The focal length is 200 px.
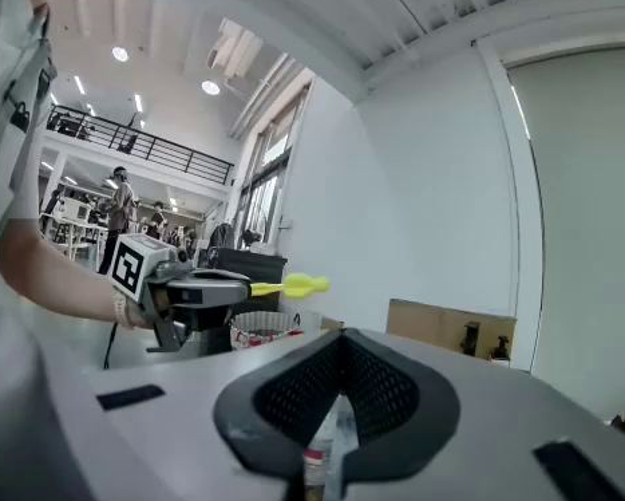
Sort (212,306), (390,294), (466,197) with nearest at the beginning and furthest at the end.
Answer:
(212,306), (466,197), (390,294)

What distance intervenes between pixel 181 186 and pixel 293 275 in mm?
6718

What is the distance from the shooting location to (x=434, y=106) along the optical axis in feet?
3.22

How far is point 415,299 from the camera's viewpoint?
947 mm

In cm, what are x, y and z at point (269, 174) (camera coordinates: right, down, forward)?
(-88.4, -149.7, 390.0)

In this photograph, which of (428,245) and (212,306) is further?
(428,245)

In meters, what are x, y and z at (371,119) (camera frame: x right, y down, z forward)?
(0.468, -1.096, 1.445)

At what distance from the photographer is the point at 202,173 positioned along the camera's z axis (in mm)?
5675

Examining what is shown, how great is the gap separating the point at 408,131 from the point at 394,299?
1.10 meters

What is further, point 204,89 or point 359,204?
point 204,89

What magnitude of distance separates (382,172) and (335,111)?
121.7 centimetres

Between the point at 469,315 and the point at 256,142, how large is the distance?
6.53 metres

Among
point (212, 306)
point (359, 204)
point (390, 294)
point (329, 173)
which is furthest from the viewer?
point (329, 173)

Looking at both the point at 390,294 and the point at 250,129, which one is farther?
the point at 250,129

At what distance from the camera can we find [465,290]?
2.481ft

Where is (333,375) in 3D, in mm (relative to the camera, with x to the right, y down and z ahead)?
(10, 66, 98)

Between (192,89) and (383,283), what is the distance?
6897 mm

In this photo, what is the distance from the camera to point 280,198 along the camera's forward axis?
2.51 m

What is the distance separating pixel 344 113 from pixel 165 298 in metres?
2.18

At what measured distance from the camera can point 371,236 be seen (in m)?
1.26

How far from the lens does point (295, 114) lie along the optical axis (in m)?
3.73

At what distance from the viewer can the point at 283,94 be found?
4002mm

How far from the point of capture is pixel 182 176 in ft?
17.59
